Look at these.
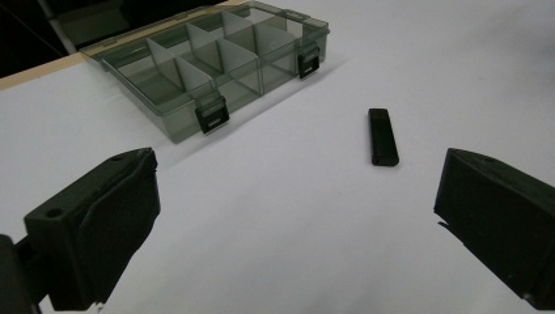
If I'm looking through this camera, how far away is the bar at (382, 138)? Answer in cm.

I'd estimate 21.6 cm.

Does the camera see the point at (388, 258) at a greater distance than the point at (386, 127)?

no

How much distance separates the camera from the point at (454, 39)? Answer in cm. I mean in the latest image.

Close to 33.8 cm.

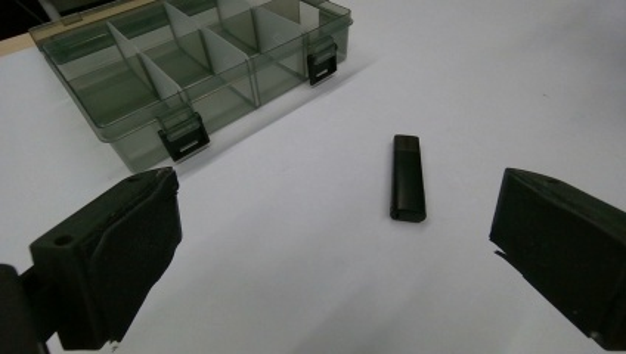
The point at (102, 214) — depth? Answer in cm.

The point at (102, 214) sits about 6.7 cm away.

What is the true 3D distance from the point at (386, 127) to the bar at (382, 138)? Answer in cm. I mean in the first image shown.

Close to 1.4 cm.

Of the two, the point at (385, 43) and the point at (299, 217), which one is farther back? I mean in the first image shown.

The point at (385, 43) is farther.

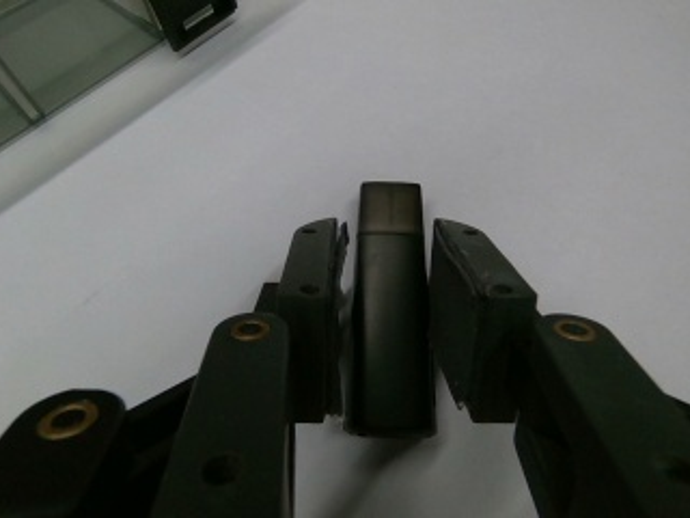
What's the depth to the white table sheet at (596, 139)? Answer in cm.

13.5 cm from the camera.

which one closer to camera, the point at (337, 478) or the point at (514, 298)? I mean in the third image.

The point at (514, 298) is nearer the lens.

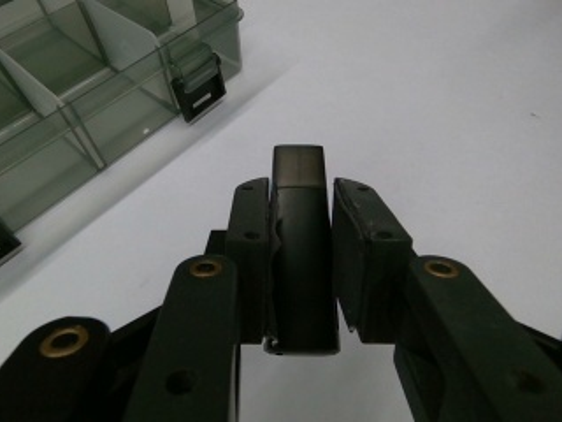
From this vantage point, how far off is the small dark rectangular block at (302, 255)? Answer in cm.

The depth is 9.2 cm.

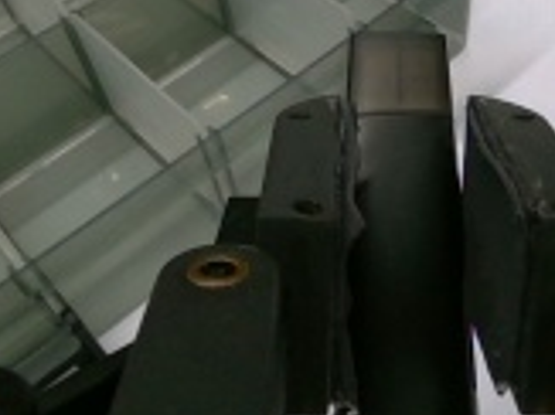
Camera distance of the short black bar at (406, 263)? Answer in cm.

Maybe 9.3 cm.

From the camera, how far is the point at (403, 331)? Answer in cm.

Maybe 9.0 cm.

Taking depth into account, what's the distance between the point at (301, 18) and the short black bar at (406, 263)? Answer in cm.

Roughly 12.6 cm in a straight line.

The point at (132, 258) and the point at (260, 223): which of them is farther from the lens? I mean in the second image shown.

It's the point at (260, 223).

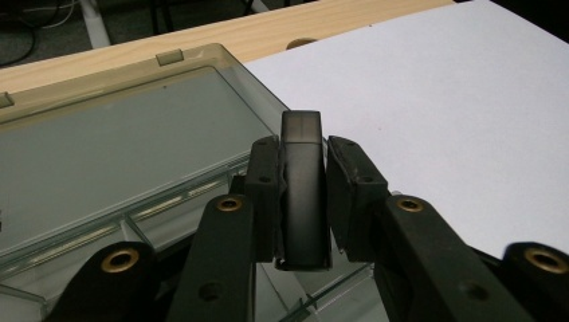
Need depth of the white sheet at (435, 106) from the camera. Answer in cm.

Approximately 23.1 cm.

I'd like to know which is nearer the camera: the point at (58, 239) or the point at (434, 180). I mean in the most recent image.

The point at (58, 239) is nearer.

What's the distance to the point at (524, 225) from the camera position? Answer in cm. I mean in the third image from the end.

Its depth is about 16.1 cm.

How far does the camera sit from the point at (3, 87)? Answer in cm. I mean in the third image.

12.8 cm, roughly.

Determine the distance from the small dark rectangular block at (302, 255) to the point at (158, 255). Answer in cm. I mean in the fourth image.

My estimate is 8.4 cm.

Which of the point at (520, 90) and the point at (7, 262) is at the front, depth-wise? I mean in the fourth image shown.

That's the point at (7, 262).

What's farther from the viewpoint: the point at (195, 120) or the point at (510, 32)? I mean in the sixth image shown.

The point at (510, 32), I'd say.

